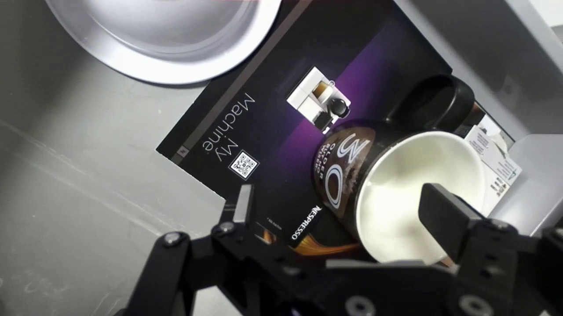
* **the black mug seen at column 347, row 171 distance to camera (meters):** 0.197
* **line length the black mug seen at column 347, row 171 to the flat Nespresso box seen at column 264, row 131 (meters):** 0.081
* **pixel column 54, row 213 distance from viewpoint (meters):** 0.231
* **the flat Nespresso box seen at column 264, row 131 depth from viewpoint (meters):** 0.247
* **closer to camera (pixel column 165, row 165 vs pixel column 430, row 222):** pixel column 430, row 222
